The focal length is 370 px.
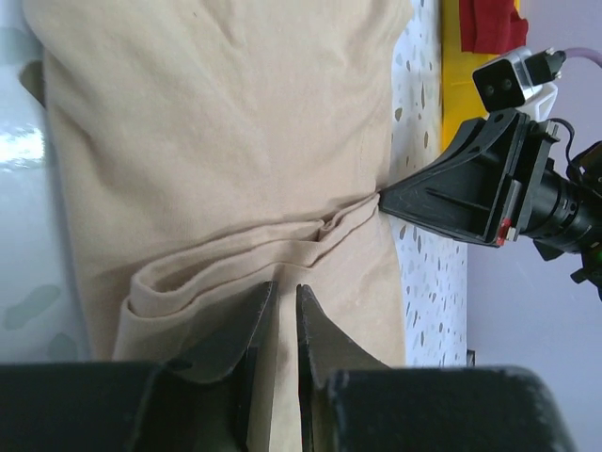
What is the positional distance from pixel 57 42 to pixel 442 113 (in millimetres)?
429

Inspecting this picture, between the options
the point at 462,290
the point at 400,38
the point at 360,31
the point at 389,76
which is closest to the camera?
the point at 360,31

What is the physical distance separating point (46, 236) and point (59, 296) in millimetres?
17

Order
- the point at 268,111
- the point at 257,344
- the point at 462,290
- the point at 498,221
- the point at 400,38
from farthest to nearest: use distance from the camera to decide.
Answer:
the point at 462,290 → the point at 400,38 → the point at 498,221 → the point at 268,111 → the point at 257,344

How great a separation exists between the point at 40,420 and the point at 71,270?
8.4 cm

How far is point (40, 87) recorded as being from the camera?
93 mm

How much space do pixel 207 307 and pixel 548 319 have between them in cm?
74.5

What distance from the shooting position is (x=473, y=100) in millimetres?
412

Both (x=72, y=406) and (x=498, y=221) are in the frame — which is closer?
(x=72, y=406)

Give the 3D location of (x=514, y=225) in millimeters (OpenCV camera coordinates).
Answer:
(148, -3, 259)

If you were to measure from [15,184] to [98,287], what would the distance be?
0.04 m

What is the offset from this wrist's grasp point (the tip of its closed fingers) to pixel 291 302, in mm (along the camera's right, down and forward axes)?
(3, -1, -32)

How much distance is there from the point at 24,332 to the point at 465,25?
439 millimetres

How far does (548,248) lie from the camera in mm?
328

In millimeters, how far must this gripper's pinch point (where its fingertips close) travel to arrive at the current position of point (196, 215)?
46

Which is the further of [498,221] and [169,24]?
[498,221]

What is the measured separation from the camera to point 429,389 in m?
0.03

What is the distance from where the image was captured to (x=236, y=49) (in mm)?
146

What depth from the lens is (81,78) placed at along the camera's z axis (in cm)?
9.7

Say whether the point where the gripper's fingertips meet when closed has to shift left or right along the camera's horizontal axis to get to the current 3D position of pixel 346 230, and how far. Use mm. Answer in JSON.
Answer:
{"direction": "right", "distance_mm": 31}

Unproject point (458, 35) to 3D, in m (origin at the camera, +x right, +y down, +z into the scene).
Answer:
(0.167, -0.214, 0.401)

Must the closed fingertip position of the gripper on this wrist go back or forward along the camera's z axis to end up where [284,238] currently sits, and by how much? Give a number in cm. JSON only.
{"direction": "forward", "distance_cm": 2.9}

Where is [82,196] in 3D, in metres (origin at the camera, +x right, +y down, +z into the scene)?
(-0.063, -0.009, 0.102)

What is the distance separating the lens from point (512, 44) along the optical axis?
53.6cm

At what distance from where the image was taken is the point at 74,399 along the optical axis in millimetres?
31

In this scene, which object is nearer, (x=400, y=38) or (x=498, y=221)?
(x=498, y=221)

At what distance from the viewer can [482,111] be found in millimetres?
409
